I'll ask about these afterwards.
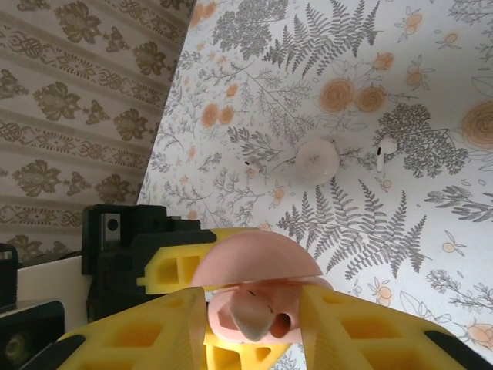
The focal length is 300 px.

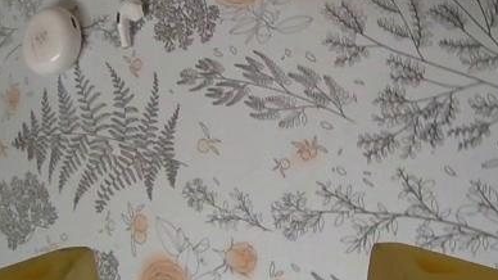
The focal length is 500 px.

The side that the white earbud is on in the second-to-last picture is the right.
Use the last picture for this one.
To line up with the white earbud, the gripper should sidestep left.
